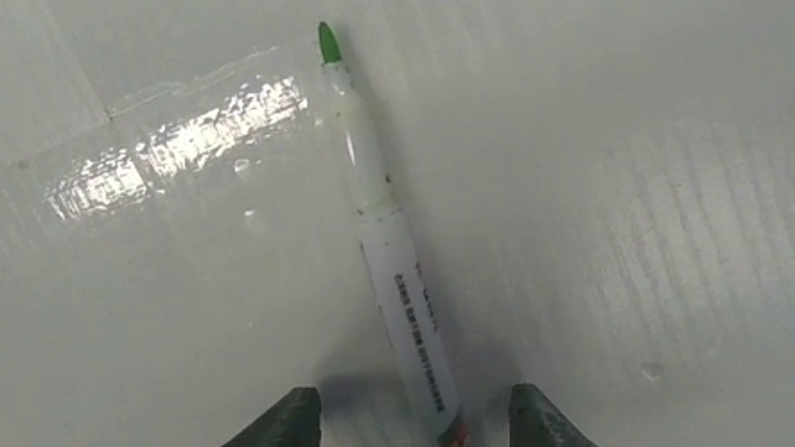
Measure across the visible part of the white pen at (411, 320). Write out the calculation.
Actual size ≈ 1.1 cm
Edges: (386, 328), (434, 314)
Size in the image = √((434 - 386)² + (328 - 314)²) = 50 px
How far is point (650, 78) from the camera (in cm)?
12.9
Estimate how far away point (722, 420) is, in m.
0.153
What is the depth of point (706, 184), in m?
0.135
